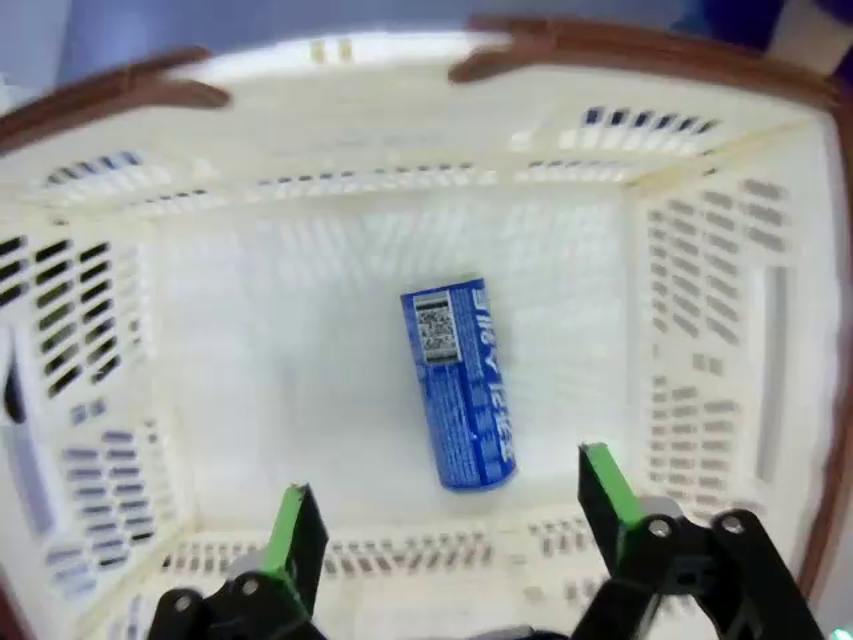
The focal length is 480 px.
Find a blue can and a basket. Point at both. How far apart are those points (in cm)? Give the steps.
Blue can: at (448, 319), depth ≈ 29.7 cm
Basket: at (220, 223), depth ≈ 29.7 cm
Gap in the image plane ≈ 16.8 cm
Depth gap = 29.7 - 29.7 = 0.0 cm
Total distance = √(gap in the image plane² + depth gap²) = √(16.8² + 0.0²) = 16.8 cm
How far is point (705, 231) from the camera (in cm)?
23.1
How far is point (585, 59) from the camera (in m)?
0.11
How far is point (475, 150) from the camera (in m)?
0.21
